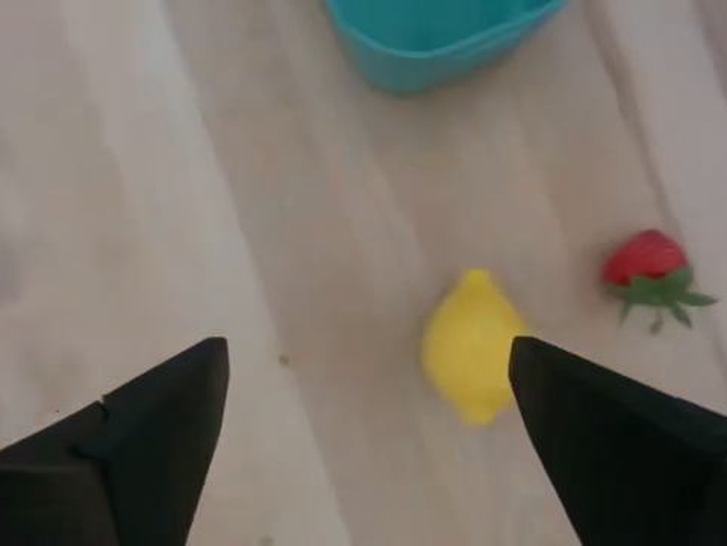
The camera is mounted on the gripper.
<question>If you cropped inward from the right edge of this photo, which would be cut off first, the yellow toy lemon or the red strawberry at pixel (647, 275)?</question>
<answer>the red strawberry</answer>
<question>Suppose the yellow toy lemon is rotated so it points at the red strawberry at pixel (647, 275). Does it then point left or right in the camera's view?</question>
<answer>right</answer>
